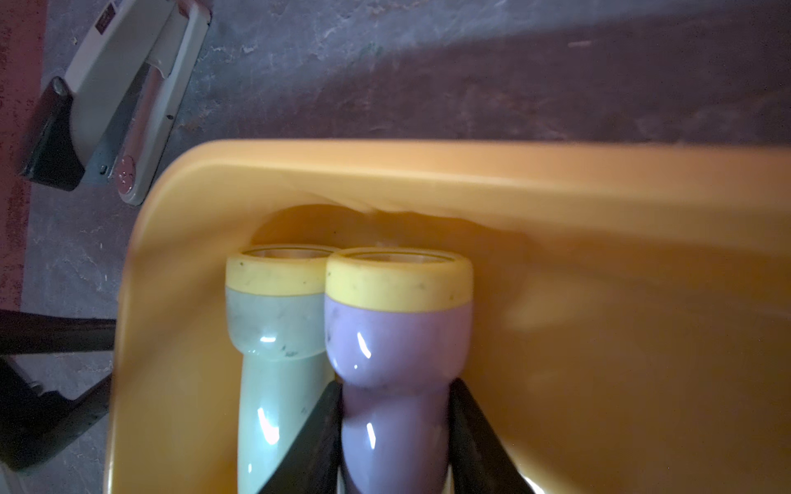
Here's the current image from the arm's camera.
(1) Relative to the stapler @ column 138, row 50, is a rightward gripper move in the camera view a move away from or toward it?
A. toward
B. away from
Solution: B.
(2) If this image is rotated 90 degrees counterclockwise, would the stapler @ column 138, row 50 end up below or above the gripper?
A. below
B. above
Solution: A.
